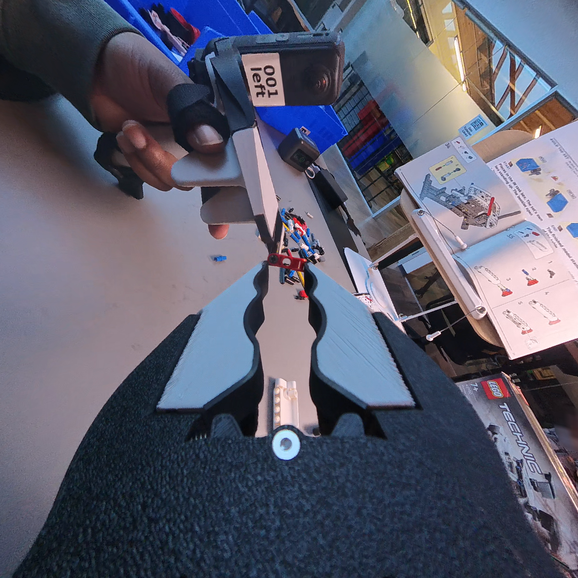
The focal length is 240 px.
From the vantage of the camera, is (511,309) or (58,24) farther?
(511,309)

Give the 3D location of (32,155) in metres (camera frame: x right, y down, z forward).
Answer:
(-0.193, -0.101, 0.183)

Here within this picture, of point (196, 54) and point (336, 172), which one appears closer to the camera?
point (196, 54)

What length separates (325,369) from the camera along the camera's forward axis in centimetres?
7.3

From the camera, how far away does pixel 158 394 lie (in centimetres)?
6.6

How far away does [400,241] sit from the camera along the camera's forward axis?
2.52 m

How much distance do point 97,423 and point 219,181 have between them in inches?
5.16

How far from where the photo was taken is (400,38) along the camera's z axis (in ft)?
13.22

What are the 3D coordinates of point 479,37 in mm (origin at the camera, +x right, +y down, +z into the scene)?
(2683, -3554, 3423)

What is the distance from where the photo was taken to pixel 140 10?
38.6cm

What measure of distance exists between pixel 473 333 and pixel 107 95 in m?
2.48

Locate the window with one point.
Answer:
(463,47)

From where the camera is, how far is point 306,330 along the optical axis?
0.32 meters

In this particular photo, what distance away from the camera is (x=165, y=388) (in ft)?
0.22

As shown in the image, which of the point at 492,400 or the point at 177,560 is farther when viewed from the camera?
the point at 492,400

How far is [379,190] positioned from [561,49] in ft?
8.25

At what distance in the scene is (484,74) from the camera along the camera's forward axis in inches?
133.81

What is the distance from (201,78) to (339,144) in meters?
5.65
